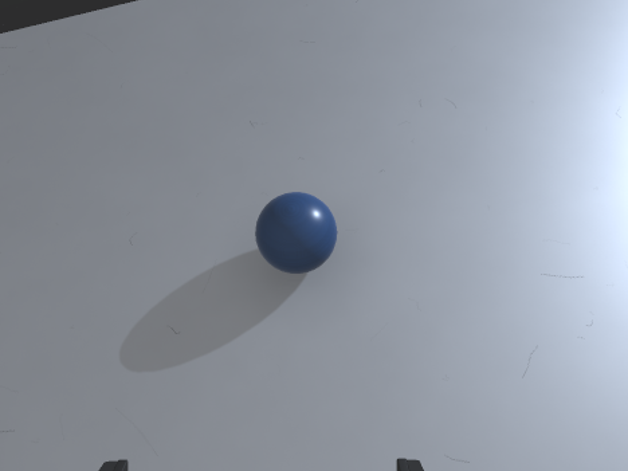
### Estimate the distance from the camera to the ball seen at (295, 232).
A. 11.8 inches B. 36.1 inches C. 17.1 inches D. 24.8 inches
C.

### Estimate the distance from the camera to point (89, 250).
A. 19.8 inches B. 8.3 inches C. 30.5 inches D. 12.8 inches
A.

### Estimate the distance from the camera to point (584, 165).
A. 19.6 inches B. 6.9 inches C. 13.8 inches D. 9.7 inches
A.

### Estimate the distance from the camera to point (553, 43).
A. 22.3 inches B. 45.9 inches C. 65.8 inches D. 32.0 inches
A.

